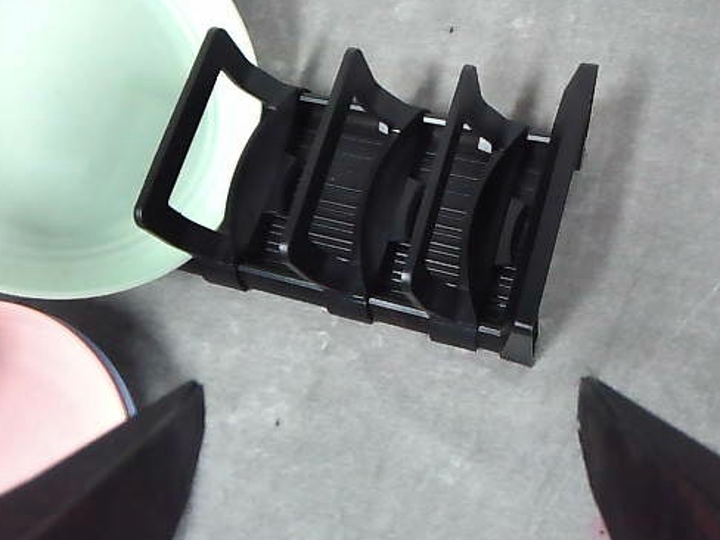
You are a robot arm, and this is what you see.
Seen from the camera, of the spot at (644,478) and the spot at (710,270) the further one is the spot at (710,270).
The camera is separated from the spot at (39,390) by 373 millimetres.
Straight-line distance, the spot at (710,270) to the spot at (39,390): 350 millimetres.
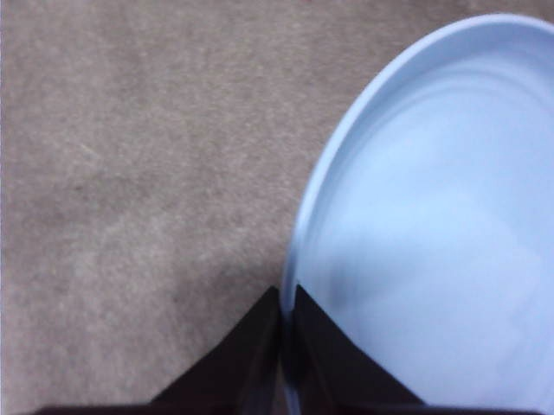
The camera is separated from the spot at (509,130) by 162 millimetres.
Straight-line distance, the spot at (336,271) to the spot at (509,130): 96 millimetres.
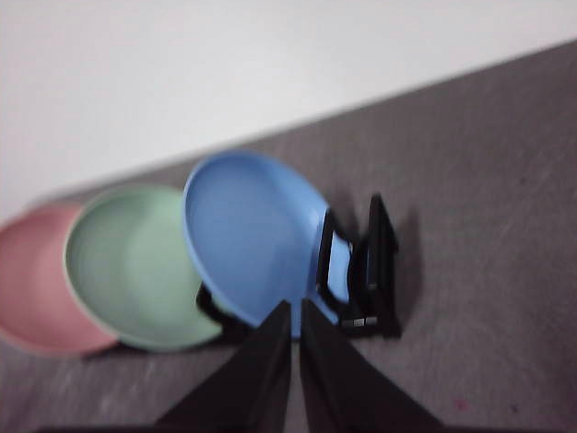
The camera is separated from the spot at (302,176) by 625 millimetres.
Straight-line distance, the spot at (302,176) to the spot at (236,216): 246 millimetres.
